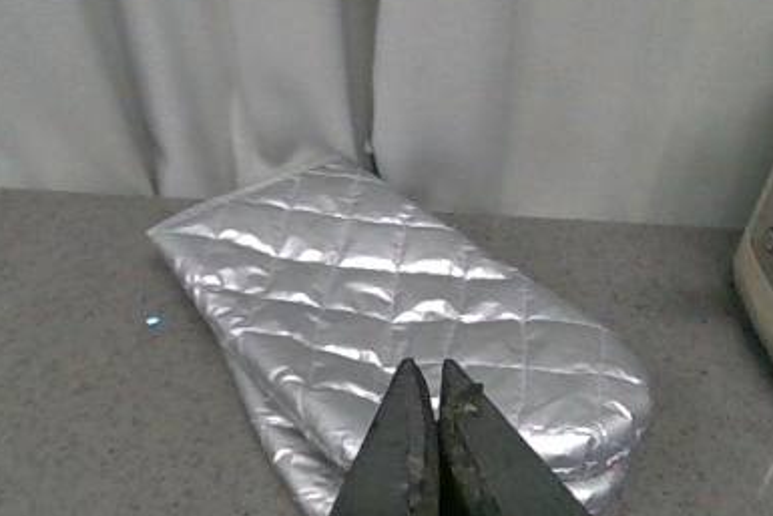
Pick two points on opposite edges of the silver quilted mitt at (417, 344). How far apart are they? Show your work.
Real size ≈ 16.1 cm
Edges: (258, 431), (531, 283)
Size in the image = √((531 − 258)² + (431 − 283)²) = 311 px
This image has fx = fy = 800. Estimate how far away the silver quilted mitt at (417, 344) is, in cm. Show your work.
Depth = focal length × real size / size in the image = 800 × 16.1 / 311 = 41.4 cm
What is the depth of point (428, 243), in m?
0.46
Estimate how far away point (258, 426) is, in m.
0.38
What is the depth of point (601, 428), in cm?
33.9
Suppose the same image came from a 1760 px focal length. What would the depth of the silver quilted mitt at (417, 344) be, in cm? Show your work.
Depth = focal length × real size / size in the image = 1760 × 16.1 / 311 = 91.1 cm
